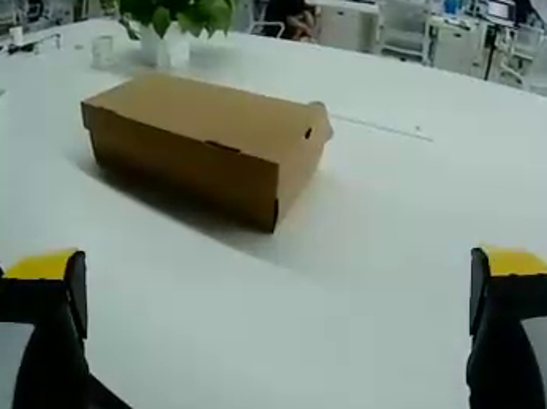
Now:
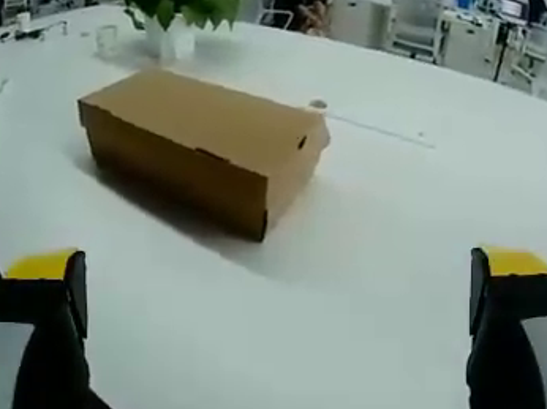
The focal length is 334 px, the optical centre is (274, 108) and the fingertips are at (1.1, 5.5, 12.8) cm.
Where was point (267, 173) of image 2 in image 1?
[278, 160]
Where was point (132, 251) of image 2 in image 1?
[136, 247]
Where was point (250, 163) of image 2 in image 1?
[261, 152]
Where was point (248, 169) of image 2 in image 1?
[260, 157]
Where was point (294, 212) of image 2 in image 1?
[301, 205]
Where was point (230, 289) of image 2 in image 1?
[242, 280]
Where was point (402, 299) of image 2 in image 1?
[413, 285]
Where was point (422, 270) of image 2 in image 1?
[430, 258]
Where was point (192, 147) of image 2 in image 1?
[201, 140]
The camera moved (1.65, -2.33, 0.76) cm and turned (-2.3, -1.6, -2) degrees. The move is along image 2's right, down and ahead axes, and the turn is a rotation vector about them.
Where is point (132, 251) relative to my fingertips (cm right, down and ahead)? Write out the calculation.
Same point in image 1: (136, 247)
Lens distortion: too large to triangulate
Depth by eye ≈ 29.8 cm
Right of the camera ≈ -14.7 cm
Down from the camera ≈ 14.8 cm
From the fingertips = (right, down, depth) − fingertips = (-14.7, 14.8, 29.8) − (1.1, 5.5, 12.8) = (-15.8, 9.3, 17.0) cm
Would the fingertips close on that exact spot? no
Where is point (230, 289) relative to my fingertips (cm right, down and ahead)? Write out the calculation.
Same point in image 1: (242, 280)
Lens distortion: too large to triangulate
Depth by eye ≈ 27.4 cm
Right of the camera ≈ -4.1 cm
Down from the camera ≈ 16.8 cm
From the fingertips = (right, down, depth) − fingertips = (-4.1, 16.8, 27.4) − (1.1, 5.5, 12.8) = (-5.2, 11.3, 14.6) cm
Would the fingertips close on that exact spot? no
